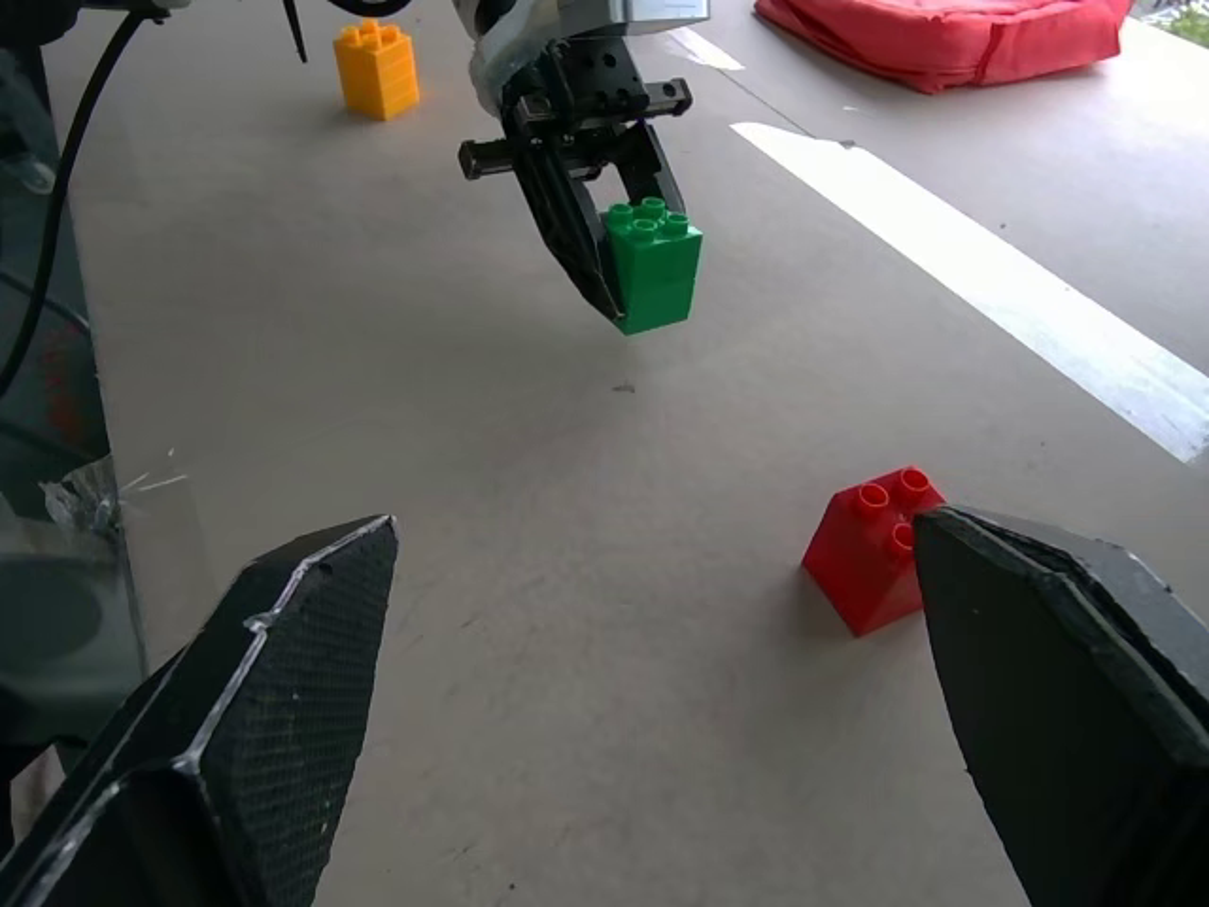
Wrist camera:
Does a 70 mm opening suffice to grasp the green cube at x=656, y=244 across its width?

Yep.

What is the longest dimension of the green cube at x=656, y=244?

Somewhere around 47 mm.

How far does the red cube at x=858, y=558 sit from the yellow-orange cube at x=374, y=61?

About 361 mm, straight-line.

